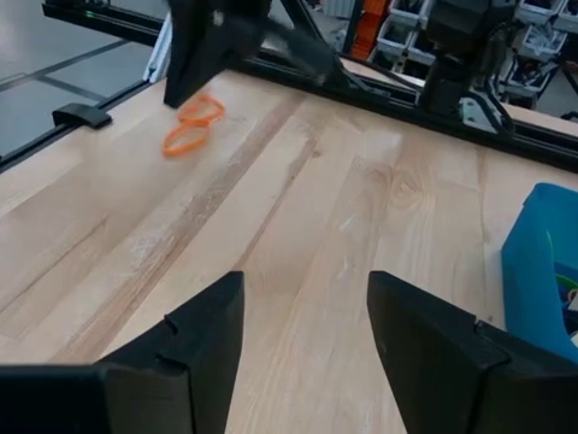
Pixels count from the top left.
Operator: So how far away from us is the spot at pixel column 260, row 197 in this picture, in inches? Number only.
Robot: 14.4
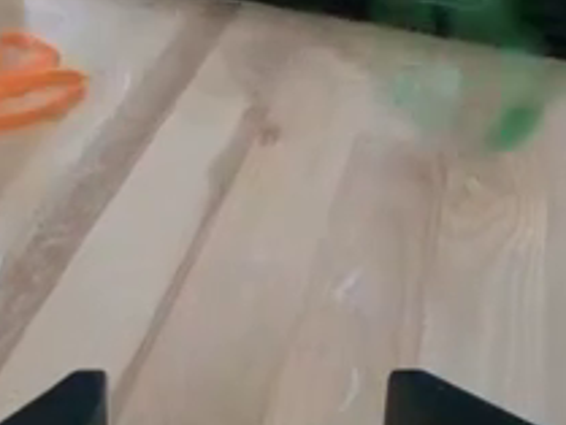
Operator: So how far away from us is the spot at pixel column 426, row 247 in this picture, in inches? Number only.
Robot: 15.4
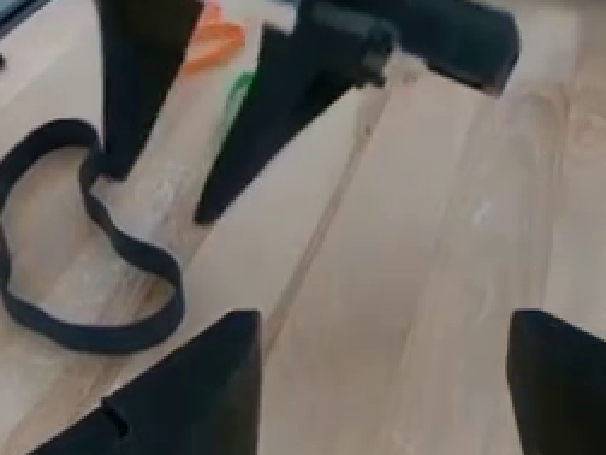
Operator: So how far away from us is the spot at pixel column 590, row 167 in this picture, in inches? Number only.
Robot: 14.9
